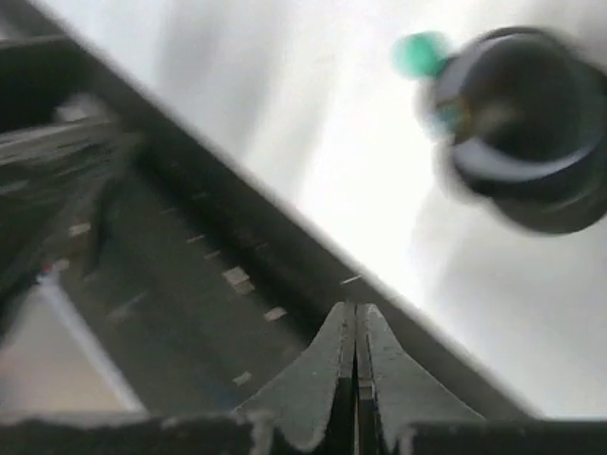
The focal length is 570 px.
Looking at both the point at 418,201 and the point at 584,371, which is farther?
the point at 418,201

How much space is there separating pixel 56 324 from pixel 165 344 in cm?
14.2

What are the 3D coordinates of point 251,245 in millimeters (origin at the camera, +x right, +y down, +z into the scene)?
(-23, 8, 257)

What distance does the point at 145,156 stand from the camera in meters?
0.311

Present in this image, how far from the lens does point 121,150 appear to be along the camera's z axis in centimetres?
16.5

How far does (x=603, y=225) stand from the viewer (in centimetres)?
13.9

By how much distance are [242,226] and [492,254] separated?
13.0 cm

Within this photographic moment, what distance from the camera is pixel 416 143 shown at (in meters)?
0.179

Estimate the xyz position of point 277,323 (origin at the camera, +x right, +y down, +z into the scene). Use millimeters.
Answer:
(-10, 39, 233)

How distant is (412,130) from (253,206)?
94 mm

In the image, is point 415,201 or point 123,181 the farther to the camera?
point 123,181

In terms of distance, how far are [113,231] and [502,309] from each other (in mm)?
231

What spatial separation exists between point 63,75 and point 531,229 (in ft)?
0.513

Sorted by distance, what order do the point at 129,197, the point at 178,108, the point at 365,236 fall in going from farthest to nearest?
the point at 129,197 → the point at 178,108 → the point at 365,236

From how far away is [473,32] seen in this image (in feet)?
0.528

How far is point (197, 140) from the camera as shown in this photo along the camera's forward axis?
27.2 centimetres

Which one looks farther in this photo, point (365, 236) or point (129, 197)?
point (129, 197)

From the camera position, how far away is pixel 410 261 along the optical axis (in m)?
0.185

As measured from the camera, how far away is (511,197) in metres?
0.109

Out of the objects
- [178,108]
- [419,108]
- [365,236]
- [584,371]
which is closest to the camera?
[584,371]

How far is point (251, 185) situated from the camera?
0.815 ft

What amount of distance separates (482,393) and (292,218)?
101 mm

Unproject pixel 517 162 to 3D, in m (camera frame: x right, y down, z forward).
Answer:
(0.039, -0.012, 0.102)
